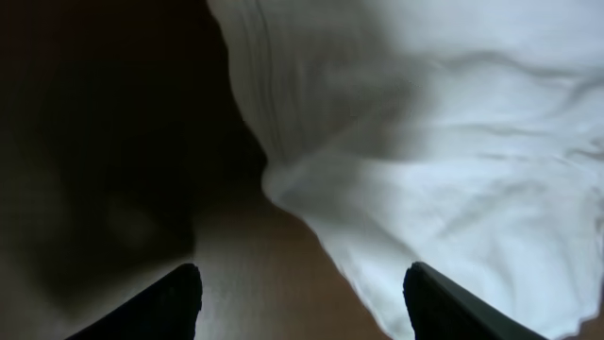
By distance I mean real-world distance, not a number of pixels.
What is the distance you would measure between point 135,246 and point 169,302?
0.033 meters

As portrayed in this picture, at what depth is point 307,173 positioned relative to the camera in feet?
0.393

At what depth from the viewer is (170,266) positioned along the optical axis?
0.340 feet

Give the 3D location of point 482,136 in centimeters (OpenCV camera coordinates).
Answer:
(9.1, -1.7, 15.5)

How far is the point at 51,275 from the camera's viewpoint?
3.53 inches

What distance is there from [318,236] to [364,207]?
24 mm

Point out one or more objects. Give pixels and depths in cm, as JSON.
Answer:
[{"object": "white cloth", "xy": [434, 142], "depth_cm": 14.2}]

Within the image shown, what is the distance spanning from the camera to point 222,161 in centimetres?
10.5

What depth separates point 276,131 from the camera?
112mm

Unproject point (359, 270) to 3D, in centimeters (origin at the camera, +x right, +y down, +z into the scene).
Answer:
(2.5, 4.5, 13.8)

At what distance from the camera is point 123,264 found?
9.7cm

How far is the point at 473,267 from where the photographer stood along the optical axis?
17.3 cm

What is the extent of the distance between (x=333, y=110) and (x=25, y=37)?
0.308 ft

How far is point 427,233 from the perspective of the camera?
153 mm

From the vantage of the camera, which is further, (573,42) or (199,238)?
(573,42)

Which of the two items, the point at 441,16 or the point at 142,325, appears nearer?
the point at 142,325

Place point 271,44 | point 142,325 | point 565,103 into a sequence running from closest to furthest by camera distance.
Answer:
point 142,325
point 271,44
point 565,103
